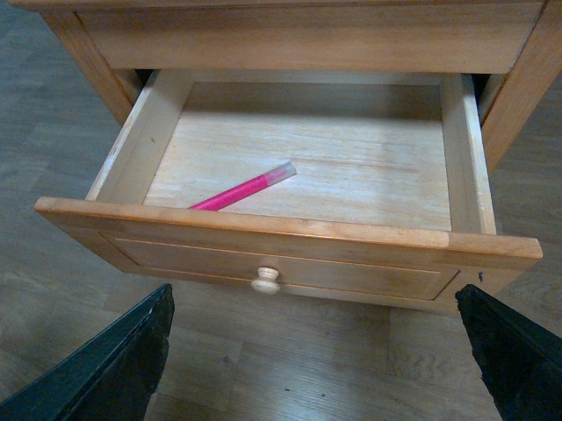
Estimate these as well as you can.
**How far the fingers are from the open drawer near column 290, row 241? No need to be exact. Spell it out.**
fourteen centimetres

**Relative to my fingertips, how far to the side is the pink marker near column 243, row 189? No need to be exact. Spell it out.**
left by five centimetres

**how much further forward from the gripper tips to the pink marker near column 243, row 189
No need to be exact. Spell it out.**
twenty-six centimetres

